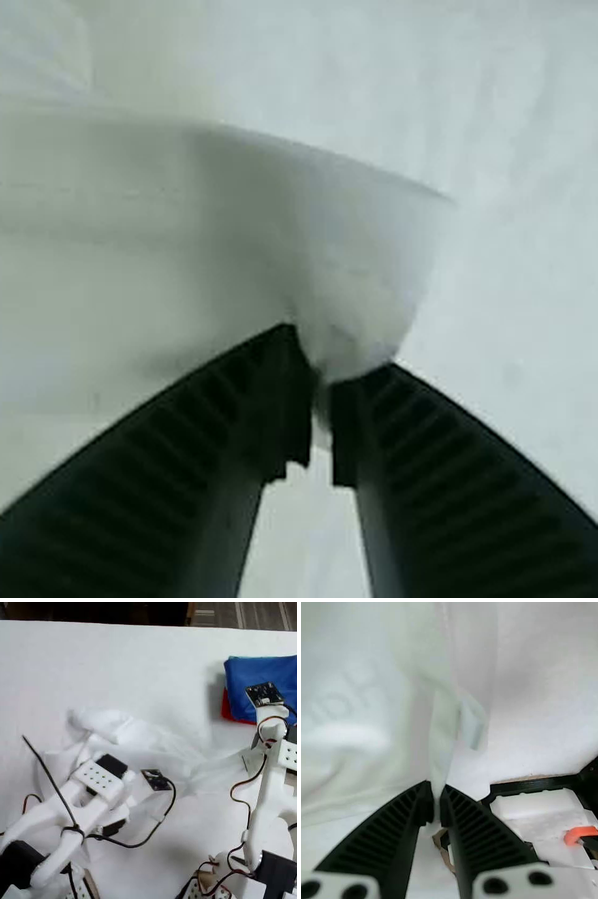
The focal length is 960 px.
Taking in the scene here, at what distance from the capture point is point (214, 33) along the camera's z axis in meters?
0.177

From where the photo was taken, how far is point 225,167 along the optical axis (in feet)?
0.469

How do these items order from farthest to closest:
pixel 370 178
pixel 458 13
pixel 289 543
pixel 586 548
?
pixel 289 543
pixel 458 13
pixel 370 178
pixel 586 548

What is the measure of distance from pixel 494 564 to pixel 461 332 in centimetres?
12.0

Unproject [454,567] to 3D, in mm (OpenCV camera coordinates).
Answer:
(13, 22, 80)

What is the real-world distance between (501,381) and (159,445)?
0.118 metres

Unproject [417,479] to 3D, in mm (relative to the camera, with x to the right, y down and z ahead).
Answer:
(11, 17, 92)

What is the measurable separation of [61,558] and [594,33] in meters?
0.142

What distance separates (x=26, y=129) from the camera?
0.477 ft

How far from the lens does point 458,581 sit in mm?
79

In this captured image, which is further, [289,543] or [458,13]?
[289,543]

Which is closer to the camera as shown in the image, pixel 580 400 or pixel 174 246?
pixel 174 246

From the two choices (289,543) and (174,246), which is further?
(289,543)

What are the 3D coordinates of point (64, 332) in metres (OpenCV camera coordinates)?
(-0.037, 0.005, 0.159)

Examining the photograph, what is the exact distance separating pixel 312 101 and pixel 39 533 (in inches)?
4.54

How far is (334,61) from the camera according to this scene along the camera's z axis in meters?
0.179

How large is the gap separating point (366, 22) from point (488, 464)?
0.108m

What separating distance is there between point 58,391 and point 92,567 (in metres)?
0.087

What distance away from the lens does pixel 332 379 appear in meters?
0.118

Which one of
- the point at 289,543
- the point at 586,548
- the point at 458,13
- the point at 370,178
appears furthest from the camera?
the point at 289,543

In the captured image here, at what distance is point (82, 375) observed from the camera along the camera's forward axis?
0.161 meters

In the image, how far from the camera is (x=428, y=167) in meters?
0.186

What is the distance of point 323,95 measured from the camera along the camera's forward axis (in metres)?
0.181
